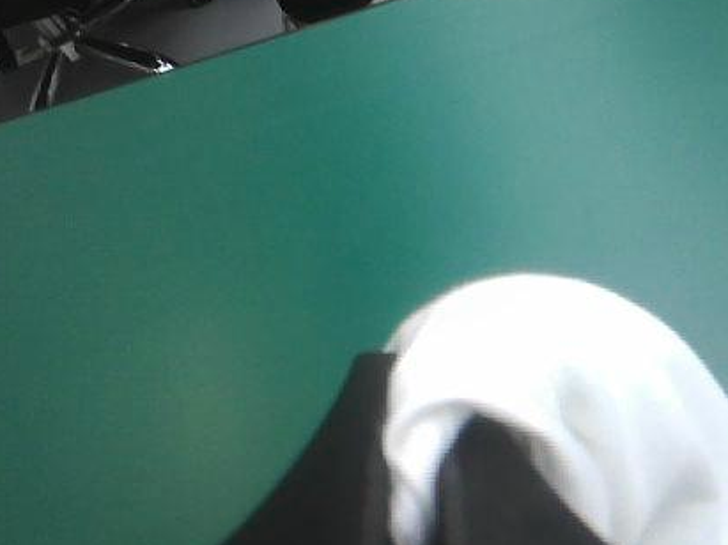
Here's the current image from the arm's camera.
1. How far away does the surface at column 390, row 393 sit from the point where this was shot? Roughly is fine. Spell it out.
four inches
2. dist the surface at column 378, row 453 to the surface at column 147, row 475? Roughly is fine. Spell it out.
ten inches
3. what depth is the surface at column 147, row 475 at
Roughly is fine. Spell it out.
twelve inches
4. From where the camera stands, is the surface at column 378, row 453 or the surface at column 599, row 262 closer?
the surface at column 378, row 453
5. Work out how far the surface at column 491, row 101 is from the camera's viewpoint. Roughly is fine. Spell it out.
fourteen inches
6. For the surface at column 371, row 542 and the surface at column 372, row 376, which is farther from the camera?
the surface at column 372, row 376
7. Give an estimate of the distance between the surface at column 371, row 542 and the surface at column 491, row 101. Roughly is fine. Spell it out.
twelve inches
